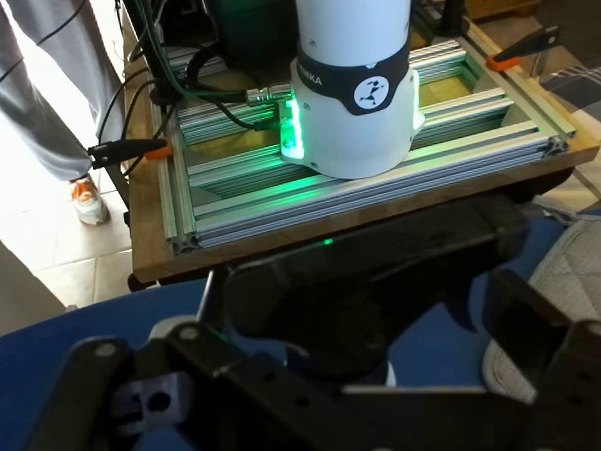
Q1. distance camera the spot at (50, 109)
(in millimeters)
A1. 1606 millimeters

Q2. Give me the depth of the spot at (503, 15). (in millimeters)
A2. 2531 millimeters

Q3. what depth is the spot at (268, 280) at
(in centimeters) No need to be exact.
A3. 12 centimeters

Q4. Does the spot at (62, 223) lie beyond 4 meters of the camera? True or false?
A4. false

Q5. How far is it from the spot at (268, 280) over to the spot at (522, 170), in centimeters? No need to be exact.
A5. 61 centimeters

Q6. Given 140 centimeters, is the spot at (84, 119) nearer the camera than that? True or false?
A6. false

